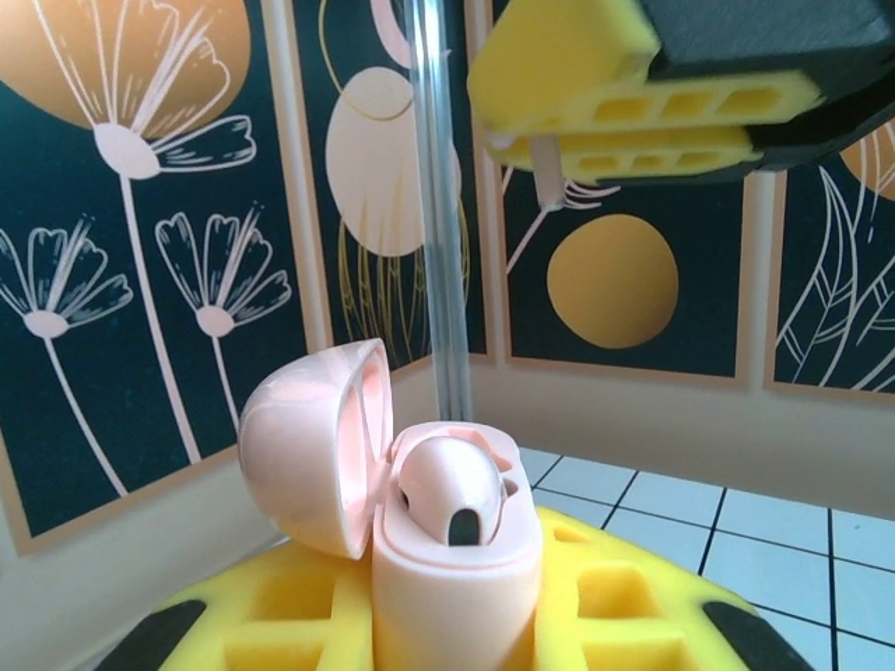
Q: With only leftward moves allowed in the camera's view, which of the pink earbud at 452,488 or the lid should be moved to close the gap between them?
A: the pink earbud
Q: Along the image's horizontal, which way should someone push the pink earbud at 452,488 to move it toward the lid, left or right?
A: left
